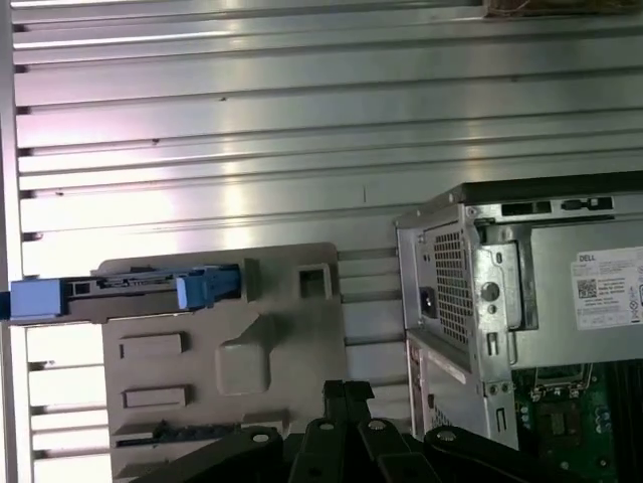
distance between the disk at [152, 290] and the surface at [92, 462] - 25.6cm
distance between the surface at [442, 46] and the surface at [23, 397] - 51.6cm
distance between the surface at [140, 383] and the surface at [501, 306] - 31.2cm
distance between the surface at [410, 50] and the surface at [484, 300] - 28.3cm
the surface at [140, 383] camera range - 35.7cm
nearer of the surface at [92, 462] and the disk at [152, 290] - the disk at [152, 290]
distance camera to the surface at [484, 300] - 20.3cm
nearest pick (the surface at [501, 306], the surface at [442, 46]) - the surface at [501, 306]
